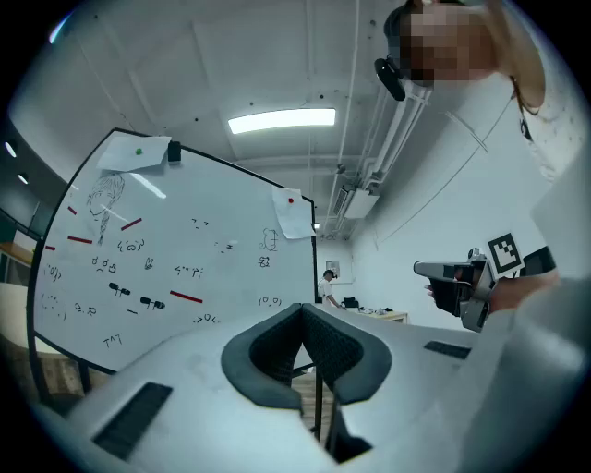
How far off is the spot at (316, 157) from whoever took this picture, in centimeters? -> 229.4 cm or so.
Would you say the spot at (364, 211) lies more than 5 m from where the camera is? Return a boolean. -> false
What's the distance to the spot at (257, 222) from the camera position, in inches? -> Roughly 23.3 in.
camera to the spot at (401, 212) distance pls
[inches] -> Depth: 82.2 in.
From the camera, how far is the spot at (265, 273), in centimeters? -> Estimated at 54.0 cm.
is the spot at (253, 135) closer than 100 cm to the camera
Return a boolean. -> false
